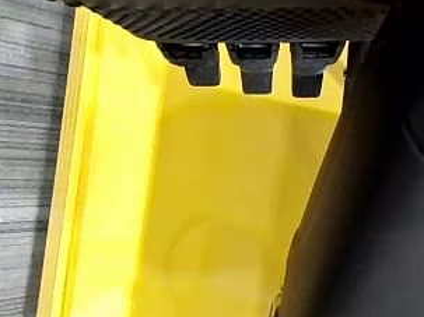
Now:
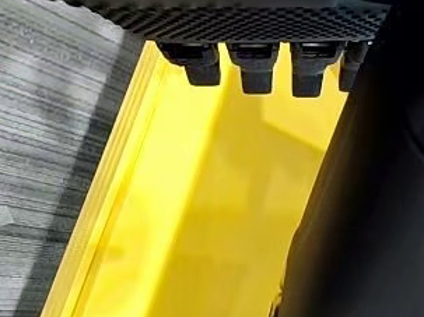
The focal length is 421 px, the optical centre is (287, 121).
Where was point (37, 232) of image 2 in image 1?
[27, 225]
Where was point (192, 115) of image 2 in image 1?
[136, 101]
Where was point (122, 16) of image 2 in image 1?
on the gripper
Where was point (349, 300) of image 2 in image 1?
on the gripper
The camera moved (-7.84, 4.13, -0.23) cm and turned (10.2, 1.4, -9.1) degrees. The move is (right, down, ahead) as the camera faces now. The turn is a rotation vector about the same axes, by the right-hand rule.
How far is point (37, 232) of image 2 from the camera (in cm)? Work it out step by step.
Match in image 1: (27, 225)
Lens distortion: small
Without the rotation = (27, 225) rotated by (-10.2, -1.4, 9.1) degrees = (-22, 263)
Parallax in x = -22 - 37 = -59 px
Pixels from centre = -22 - 287 = -309 px
Depth = (focal length * move right - pixels from centre * move ahead) / parallax = (421 * (-7.84) - (-309) * (-0.23)) / (-59) = (-3300.64 - 71.07) / (-59) = -3371.71 / (-59) = 57.1 cm
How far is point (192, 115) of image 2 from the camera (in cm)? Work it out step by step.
Match in image 1: (136, 101)
Lens distortion: small
Without the rotation = (136, 101) rotated by (-10.2, -1.4, 9.1) degrees = (123, 151)
Parallax in x = 123 - 192 = -69 px
Pixels from centre = 123 - 287 = -164 px
Depth = (focal length * move right - pixels from centre * move ahead) / parallax = (421 * (-7.84) - (-164) * (-0.23)) / (-69) = (-3300.64 - 37.72) / (-69) = -3338.36 / (-69) = 48.4 cm
